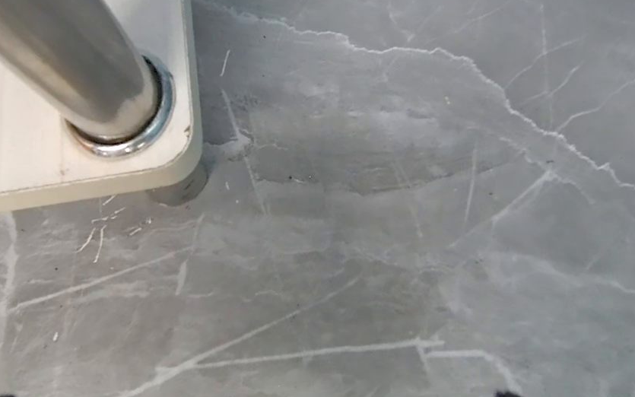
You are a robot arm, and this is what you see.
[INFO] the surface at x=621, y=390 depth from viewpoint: 189 mm.
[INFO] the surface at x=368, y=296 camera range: 192 mm.
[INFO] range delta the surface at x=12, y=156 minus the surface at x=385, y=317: -61 mm.
